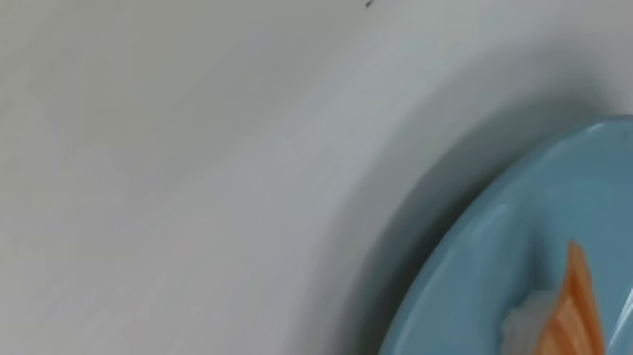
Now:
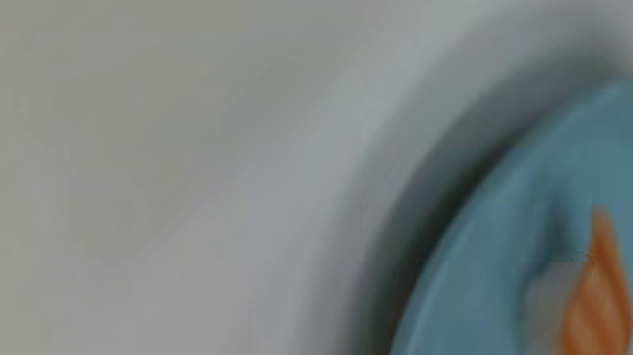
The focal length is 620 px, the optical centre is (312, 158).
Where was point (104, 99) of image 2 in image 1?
[123, 117]
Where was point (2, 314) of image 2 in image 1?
[16, 314]
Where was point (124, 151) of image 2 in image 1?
[137, 166]
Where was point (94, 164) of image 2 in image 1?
[109, 176]
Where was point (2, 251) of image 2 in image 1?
[20, 254]
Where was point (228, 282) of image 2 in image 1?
[226, 297]
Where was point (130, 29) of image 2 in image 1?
[149, 55]
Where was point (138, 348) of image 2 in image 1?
out of view
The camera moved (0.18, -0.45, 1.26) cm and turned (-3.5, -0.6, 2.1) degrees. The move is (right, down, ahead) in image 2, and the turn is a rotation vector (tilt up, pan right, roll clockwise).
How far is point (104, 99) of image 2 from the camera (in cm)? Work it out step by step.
Same point in image 1: (123, 117)
Lens distortion: small
Without the rotation = (123, 117) rotated by (3.5, 0.6, -2.1) degrees = (127, 86)
Disparity in x = 127 − 104 = 23 px
Pixels from centre = 127 − 312 = -185 px
Depth = (focal length × move right − pixels from centre × move ahead) ÷ disparity = (620 × 0.18 − (-185) × 1.26) ÷ 23 = (111.6 − (-233.1)) ÷ 23 = 344.7 ÷ 23 = 15.0 cm
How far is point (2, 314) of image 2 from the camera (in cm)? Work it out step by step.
Same point in image 1: (16, 314)
Lens distortion: small
Without the rotation = (16, 314) rotated by (3.5, 0.6, -2.1) degrees = (33, 284)
Disparity in x = 33 − 2 = 31 px
Pixels from centre = 33 − 312 = -279 px
Depth = (focal length × move right − pixels from centre × move ahead) ÷ disparity = (620 × 0.18 − (-279) × 1.26) ÷ 31 = (111.6 − (-351.54)) ÷ 31 = 463.14 ÷ 31 = 14.9 cm
